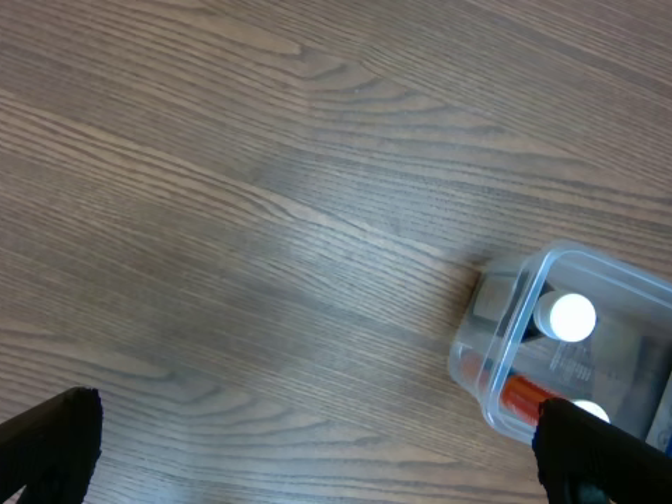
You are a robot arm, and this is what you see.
TCP to the white cap at 564,310 along tool axis: 16.0cm
the white cap at 564,310 lateral offset: 15.0cm to the right
